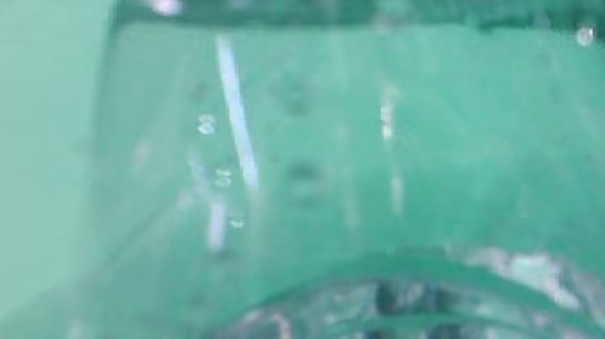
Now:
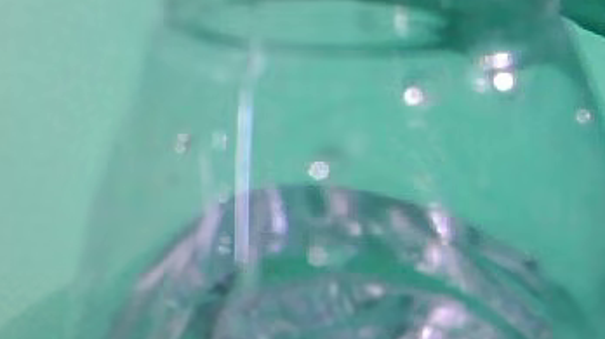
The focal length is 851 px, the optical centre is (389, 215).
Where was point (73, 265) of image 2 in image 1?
out of view
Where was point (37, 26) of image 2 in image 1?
out of view
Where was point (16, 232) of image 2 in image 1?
out of view
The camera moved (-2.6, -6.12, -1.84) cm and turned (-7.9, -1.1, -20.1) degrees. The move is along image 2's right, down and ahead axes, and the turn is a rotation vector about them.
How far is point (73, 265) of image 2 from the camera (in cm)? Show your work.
In image 1: out of view, so can't triangulate
Depth ≈ 28.6 cm
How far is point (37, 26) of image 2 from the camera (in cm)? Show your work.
In image 1: out of view, so can't triangulate
Depth ≈ 38.2 cm
